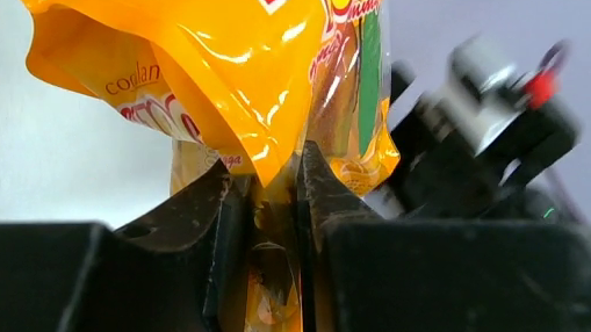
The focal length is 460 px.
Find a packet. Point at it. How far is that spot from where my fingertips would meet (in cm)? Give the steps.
Where the fingertips would meet: at (277, 149), depth ~ 14.9 cm
Packet: at (208, 4), depth ~ 10.1 cm
Ahead = object depth - fingertip depth = 10.1 - 14.9 = -4.8 cm
Right of the fingertips ~ -1.4 cm
Down from the fingertips ~ -3.8 cm
Total distance = sqrt(ahead**2 + right**2 + down**2) = sqrt((-4.8)**2 + (-1.4)**2 + (-3.8)**2) = 6.3 cm
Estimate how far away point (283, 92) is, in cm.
10.9
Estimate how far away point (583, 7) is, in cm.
62.4
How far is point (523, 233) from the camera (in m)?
0.034
